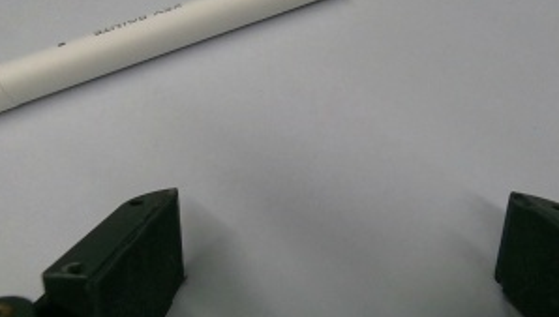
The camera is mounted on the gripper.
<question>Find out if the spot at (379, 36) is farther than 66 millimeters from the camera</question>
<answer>Yes</answer>
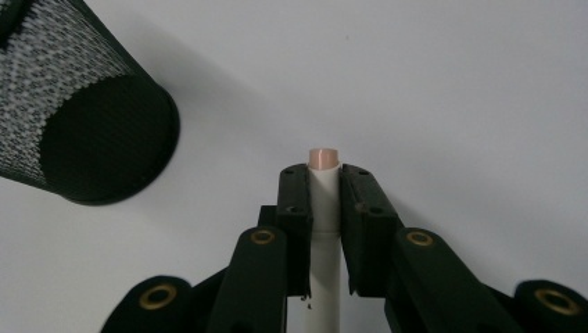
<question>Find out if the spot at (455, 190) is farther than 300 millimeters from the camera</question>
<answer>No</answer>
